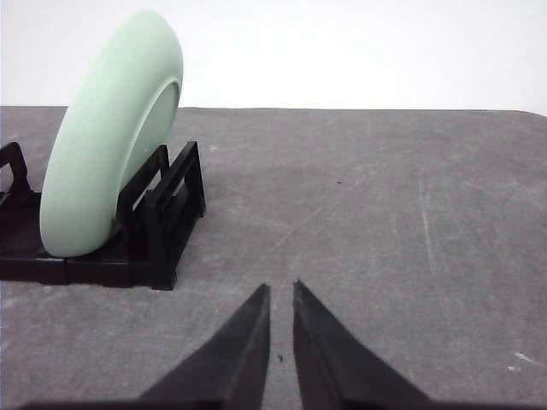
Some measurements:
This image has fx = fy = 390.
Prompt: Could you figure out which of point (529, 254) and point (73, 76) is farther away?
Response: point (73, 76)

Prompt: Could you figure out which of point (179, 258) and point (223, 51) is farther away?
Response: point (223, 51)

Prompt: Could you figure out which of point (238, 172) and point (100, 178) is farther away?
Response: point (238, 172)

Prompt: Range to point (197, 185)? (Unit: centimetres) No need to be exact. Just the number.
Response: 37

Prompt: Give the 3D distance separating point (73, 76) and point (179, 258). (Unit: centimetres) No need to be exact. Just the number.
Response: 53

